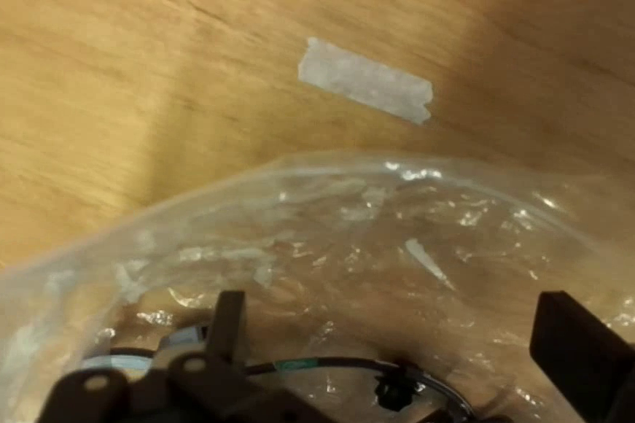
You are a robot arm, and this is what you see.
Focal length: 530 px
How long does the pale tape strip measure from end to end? 4.1 cm
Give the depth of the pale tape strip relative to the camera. 16.0 cm
